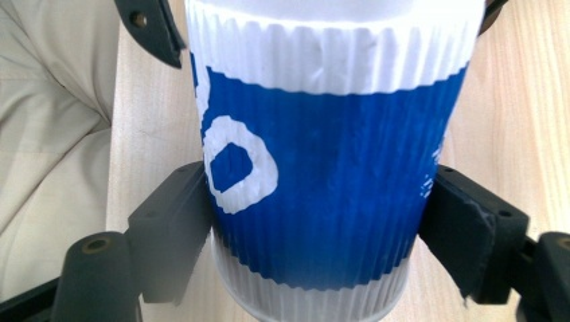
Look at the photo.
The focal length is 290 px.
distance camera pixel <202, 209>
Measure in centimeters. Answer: 8.4 cm, roughly.
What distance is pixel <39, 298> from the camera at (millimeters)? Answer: It's about 58 mm away.
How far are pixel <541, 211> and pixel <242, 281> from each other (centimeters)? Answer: Around 21.7 cm.
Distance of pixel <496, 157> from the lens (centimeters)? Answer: 20.0 cm or so.
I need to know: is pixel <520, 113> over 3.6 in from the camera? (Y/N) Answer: Y
